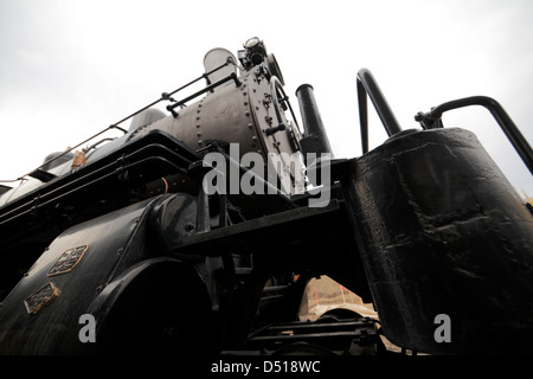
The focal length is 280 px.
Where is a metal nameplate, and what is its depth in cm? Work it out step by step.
Position in the image: (68, 261)
Edge pixels: (49, 275), (88, 245)
Apparent span = √((88 - 49)² + (275 - 245)²) = 49 px
Actual span ≈ 24.7 cm
Depth = focal length · actual span / apparent span = 280 · 24.7 / 49 = 141.1 cm
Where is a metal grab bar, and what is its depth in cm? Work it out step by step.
Position in the image: (378, 104)
Edge pixels: (364, 69), (367, 151)
Apparent span = √((367 - 364)² + (151 - 69)²) = 82 px
Actual span ≈ 29.7 cm
Depth = focal length · actual span / apparent span = 280 · 29.7 / 82 = 101.4 cm
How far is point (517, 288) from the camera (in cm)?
71.4
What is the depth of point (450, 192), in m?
0.806
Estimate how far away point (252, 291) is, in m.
1.531
